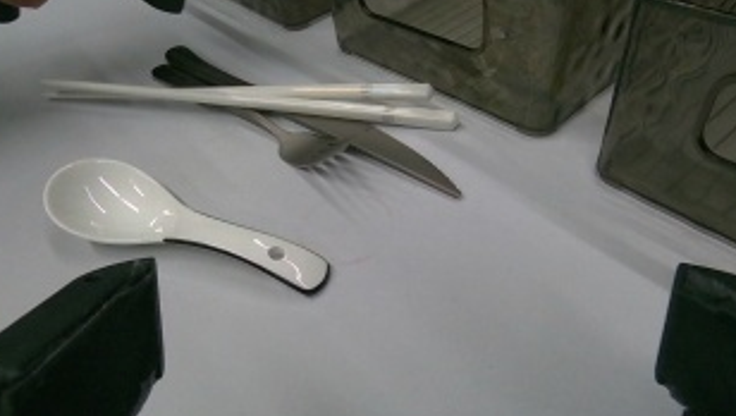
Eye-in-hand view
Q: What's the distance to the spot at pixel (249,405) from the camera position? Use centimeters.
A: Approximately 16.4cm.
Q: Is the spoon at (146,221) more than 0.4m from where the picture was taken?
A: No.
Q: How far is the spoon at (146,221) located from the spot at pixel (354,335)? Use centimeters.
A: Approximately 11.4cm.
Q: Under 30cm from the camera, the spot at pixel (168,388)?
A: Yes.
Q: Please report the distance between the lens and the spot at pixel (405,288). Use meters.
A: Approximately 0.189m.
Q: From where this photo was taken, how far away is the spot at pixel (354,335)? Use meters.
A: Approximately 0.177m.
